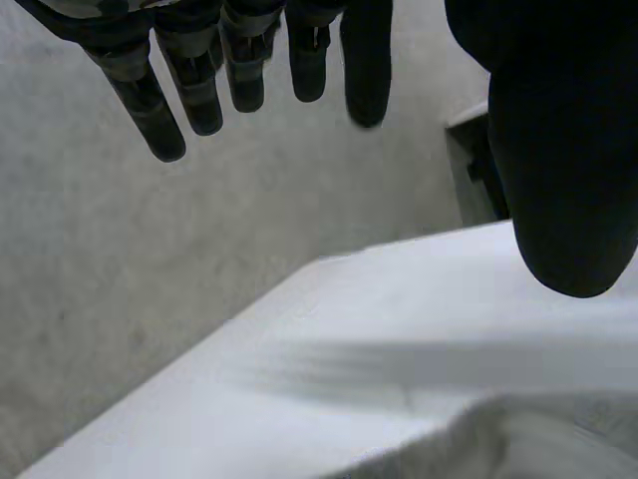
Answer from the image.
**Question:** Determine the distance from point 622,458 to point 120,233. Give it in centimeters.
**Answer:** About 70.8 centimeters apart.

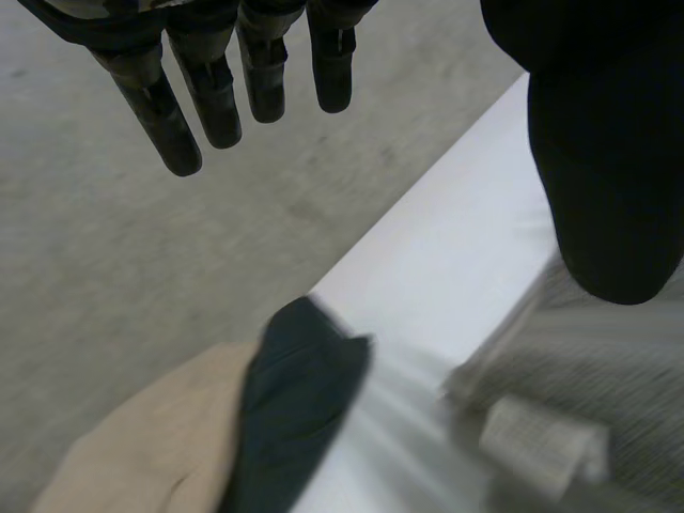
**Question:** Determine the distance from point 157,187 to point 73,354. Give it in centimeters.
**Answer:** About 26.2 centimeters apart.

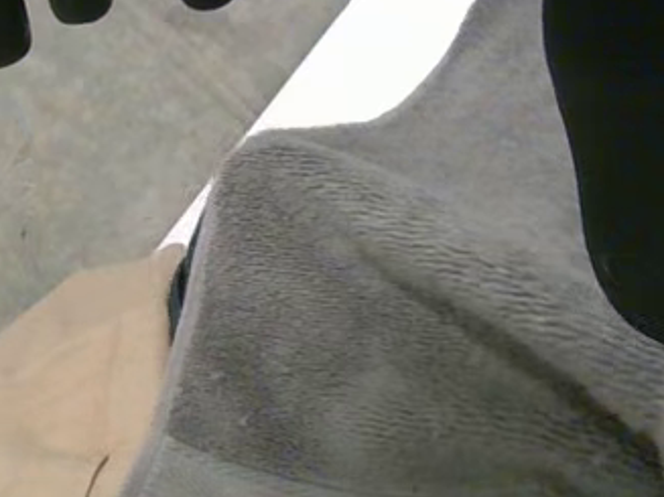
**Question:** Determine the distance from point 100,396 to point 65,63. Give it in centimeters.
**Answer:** About 37.8 centimeters apart.

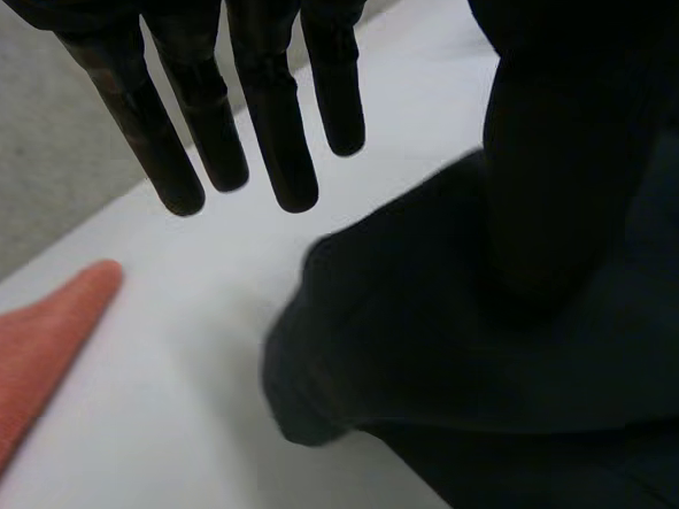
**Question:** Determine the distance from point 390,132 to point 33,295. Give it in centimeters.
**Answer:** About 35.2 centimeters apart.

